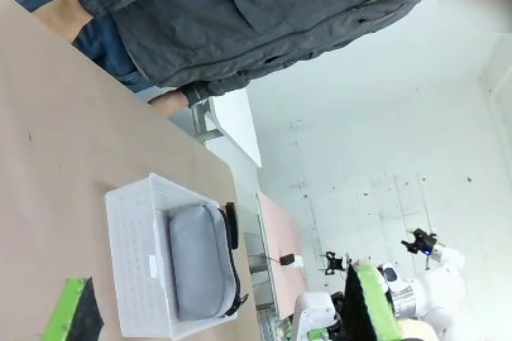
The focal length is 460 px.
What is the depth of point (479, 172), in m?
3.194
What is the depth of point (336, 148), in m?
3.774
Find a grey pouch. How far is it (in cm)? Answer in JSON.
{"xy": [199, 264], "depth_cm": 70.8}
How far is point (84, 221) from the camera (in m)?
0.543
